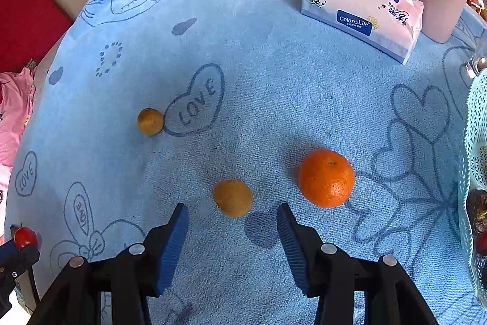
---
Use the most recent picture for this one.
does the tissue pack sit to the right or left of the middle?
right
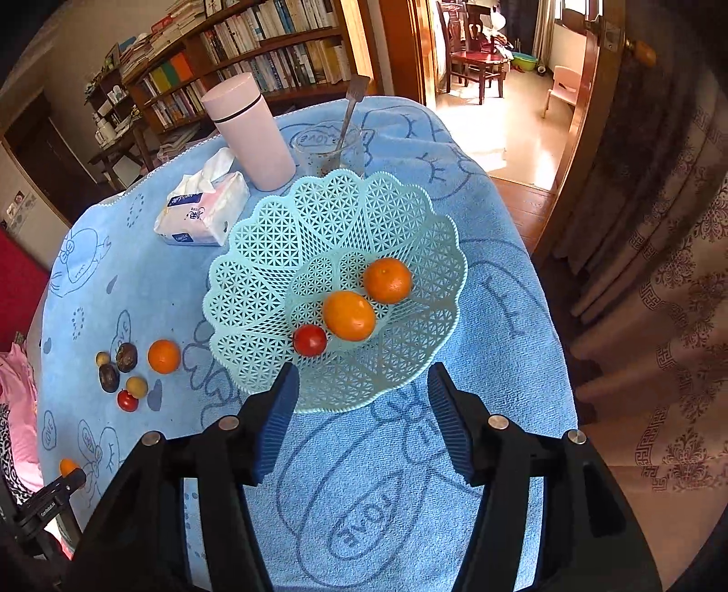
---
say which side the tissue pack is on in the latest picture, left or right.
left
